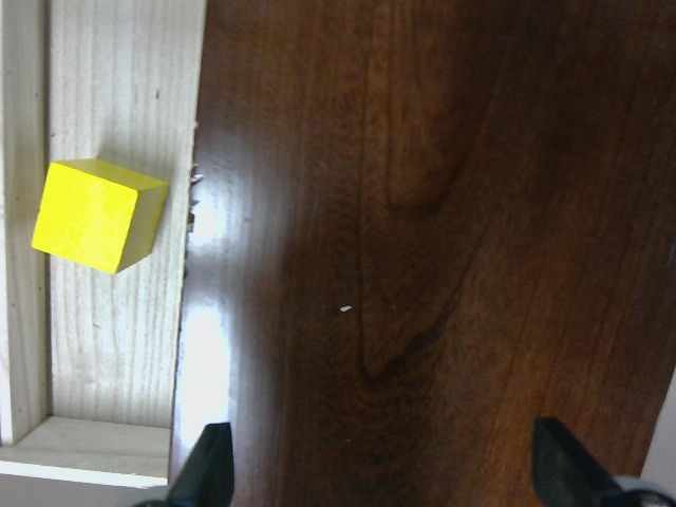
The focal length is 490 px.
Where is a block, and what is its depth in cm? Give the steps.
Pixel: (99, 213)
Edges: (84, 264), (112, 164)
Apparent size = sqrt((112 - 84)**2 + (264 - 164)**2) = 104 px
Actual size ~ 6.1 cm
Depth = focal length * actual size / apparent size = 490 * 6.1 / 104 = 28.7 cm
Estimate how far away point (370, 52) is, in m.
0.219
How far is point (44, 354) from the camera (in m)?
0.332
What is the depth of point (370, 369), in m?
0.251
